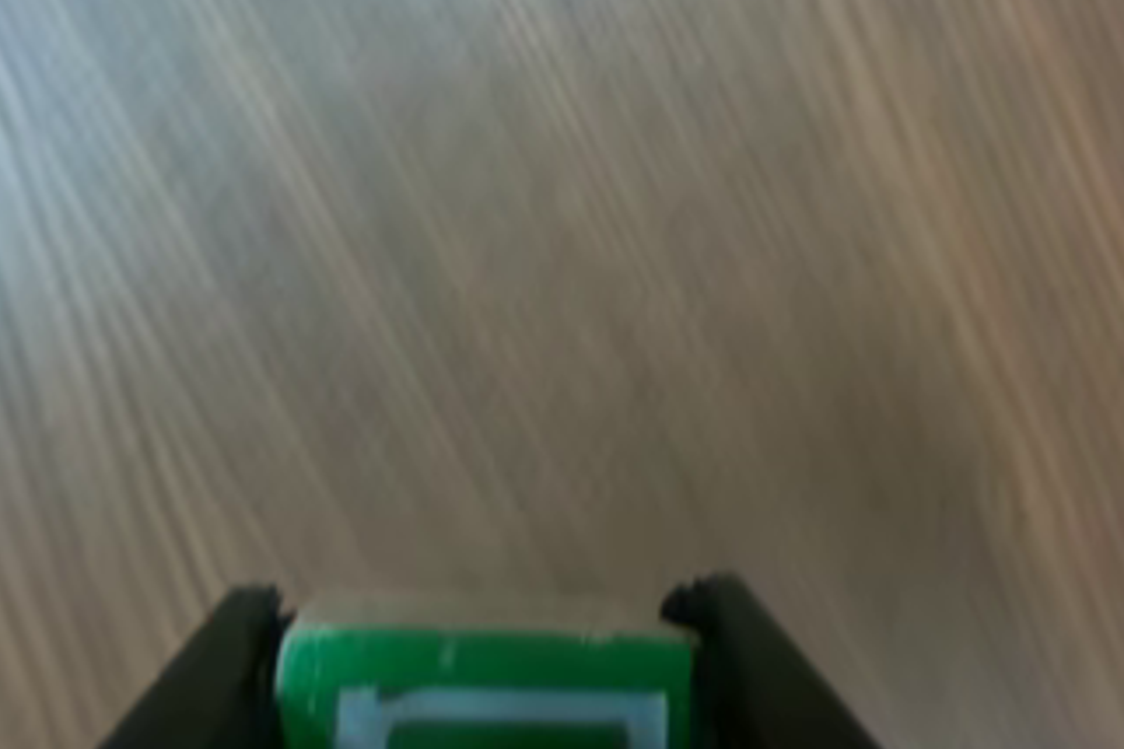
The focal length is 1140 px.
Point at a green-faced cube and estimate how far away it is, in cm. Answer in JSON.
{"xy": [481, 719], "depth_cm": 7.5}
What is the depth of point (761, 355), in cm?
18.5
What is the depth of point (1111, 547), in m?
0.18
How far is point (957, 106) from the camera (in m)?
0.18
